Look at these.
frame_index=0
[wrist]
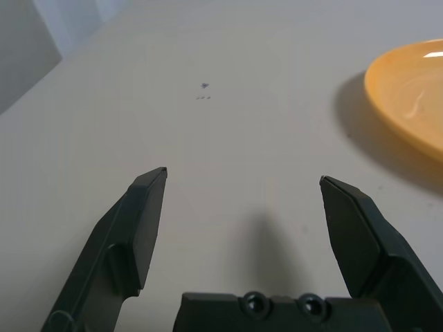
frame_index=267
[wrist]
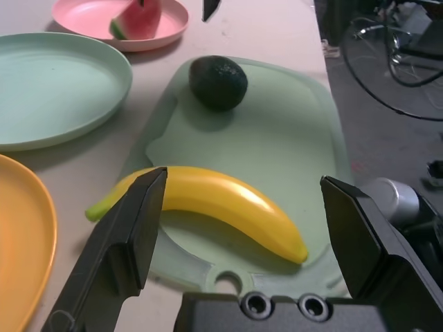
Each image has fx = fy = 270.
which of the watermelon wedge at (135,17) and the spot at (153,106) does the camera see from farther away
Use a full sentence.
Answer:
From the camera's viewpoint, the farther of the watermelon wedge at (135,17) and the spot at (153,106) is the watermelon wedge at (135,17).
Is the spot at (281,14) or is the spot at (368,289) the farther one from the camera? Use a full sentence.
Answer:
Checking the spot at (281,14) against the spot at (368,289), the farther from the camera turns out to be the spot at (281,14).
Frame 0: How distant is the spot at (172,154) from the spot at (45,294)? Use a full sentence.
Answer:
The real-world distance between the spot at (45,294) and the spot at (172,154) is approximately 114 mm.
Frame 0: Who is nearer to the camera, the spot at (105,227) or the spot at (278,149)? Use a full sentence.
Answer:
From the camera's viewpoint, the closer of the spot at (105,227) and the spot at (278,149) is the spot at (105,227).
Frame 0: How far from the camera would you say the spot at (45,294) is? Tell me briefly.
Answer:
The scene depth at the spot at (45,294) is 144 mm.
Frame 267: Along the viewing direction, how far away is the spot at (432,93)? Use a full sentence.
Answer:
The z-distance from the camera to the spot at (432,93) is 1934 mm.
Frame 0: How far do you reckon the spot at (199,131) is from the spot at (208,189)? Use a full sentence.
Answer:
In the real scene, the spot at (199,131) and the spot at (208,189) are separated by 62 mm, point to point.
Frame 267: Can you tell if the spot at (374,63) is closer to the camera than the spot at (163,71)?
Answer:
no
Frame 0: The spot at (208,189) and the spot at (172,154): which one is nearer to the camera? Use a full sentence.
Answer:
Between the spot at (208,189) and the spot at (172,154), the one closer to the camera is the spot at (208,189).
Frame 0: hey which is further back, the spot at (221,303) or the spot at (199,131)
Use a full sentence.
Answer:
Between the spot at (221,303) and the spot at (199,131), the greater distance from the camera belongs to the spot at (199,131).
